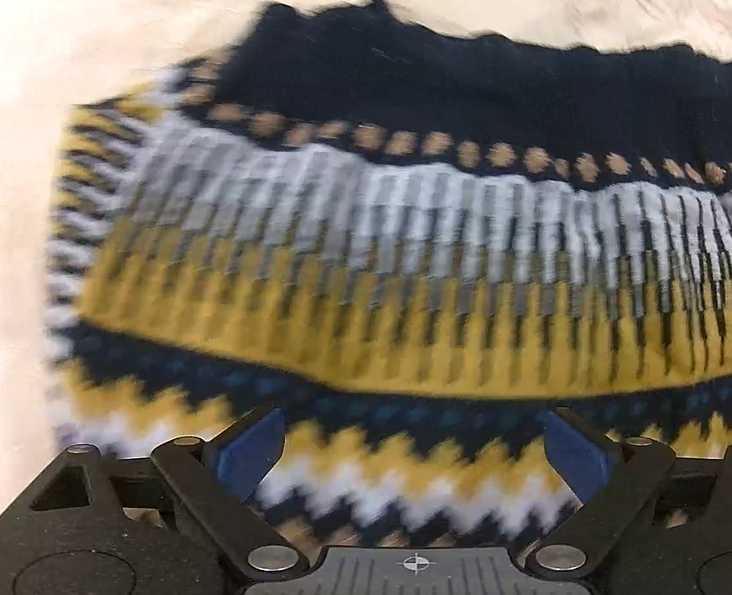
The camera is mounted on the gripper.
If I drew a straight line from the point at (685, 474) to the point at (154, 429), how long would it be, in inches? Number only.
6.3

So how far away from us is the point at (289, 508) in this picture, in inches? Number only.
6.1

Along the viewing direction, how far away is the point at (685, 474), in inches? Number only.
2.9

Is distance camera to the point at (288, 318) smaller than 3 inches?
no

Let me know the depth of the point at (27, 504). Answer in inches. Number only.
2.7

which is nearer, the point at (154, 429) or the point at (299, 105)
point at (154, 429)

is the point at (325, 494) further away than 3 inches from cam
yes

